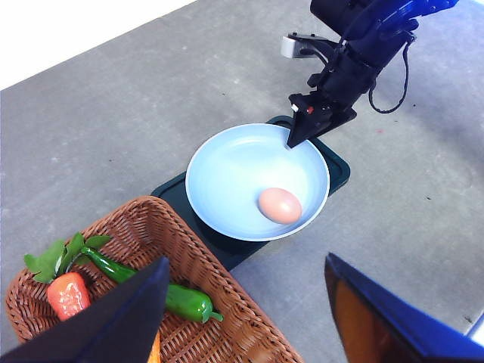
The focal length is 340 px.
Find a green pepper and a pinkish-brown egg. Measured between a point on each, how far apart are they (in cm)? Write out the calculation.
Green pepper: pixel (190, 304), depth ≈ 37.1 cm
Pinkish-brown egg: pixel (280, 206), depth ≈ 46.4 cm
Gap across the image ≈ 14.4 cm
Depth gap = 46.4 − 37.1 = 9.3 cm
Total distance = √(gap across the image² + depth gap²) = √(14.4² + 9.3²) = 17.1 cm
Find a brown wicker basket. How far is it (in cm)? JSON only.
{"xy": [145, 228], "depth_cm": 44.3}
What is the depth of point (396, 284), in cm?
42.8
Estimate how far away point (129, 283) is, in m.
0.102
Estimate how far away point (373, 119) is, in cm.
59.0
